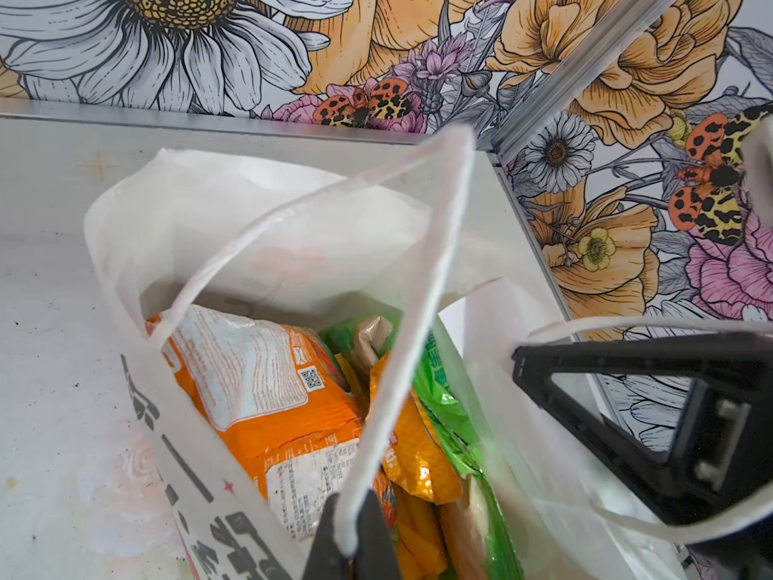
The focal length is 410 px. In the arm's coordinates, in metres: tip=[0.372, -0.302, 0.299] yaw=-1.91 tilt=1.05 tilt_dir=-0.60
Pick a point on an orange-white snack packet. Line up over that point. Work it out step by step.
Orange-white snack packet: at (260, 379)
Spot straight below the gripper: (199, 537)
Offset right in the picture ≈ -0.008 m (measured parallel to the ground, though from here the point appears right of the landing spot)
Offset up in the picture ≈ 0.053 m
Picture right, in the arm's axes = (cos(yaw), sin(yaw)) = (cos(-1.91), sin(-1.91)) = (-0.333, -0.943)
Picture up, in the arm's axes = (-sin(yaw), cos(yaw)) = (0.943, -0.333)
Move = offset right × picture right + offset up × picture up = -0.008 × (-0.333, -0.943) + 0.053 × (0.943, -0.333) = (0.053, -0.010) m
Target = tip + move = (0.372, -0.302) + (0.053, -0.010) = (0.425, -0.312) m
Distance to move = √(0.053² + (-0.010)²) = 0.054 m
Lined up already (within 0.02 m)? 0.054 ≥ 0.02, so no
